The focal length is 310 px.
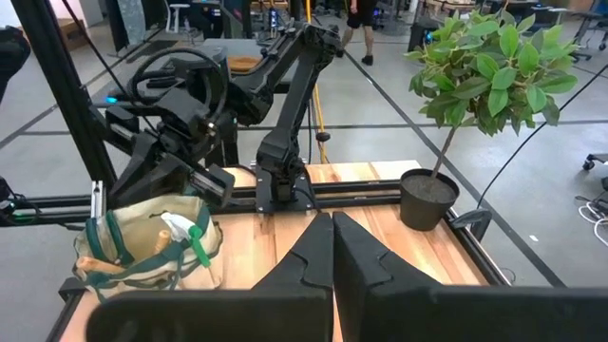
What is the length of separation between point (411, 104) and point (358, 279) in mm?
3761

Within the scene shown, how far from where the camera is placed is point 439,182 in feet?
2.189

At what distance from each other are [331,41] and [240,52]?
70.8cm

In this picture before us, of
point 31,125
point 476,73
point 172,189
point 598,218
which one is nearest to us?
point 172,189

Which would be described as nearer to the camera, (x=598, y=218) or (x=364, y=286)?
(x=364, y=286)

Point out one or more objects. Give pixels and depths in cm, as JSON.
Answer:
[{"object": "wooden handle", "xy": [96, 263], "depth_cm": 40.5}, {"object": "green spray bottle", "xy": [185, 233], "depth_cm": 44.9}]

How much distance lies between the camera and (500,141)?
2.858 m

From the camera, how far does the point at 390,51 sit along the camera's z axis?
5399 millimetres

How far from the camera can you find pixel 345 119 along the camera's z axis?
312.2 centimetres

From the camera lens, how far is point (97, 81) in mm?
3496

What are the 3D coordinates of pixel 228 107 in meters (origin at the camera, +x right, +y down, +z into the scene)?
(-0.107, -0.097, 0.455)

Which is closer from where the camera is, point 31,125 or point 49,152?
point 49,152

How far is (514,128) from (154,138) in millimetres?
502

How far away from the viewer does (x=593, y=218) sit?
6.552ft

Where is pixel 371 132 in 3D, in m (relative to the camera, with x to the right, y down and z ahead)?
(0.669, -0.385, 2.914)

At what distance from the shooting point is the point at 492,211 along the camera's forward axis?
2030 millimetres

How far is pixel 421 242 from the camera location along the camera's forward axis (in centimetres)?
64.5

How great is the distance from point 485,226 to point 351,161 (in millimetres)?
1826
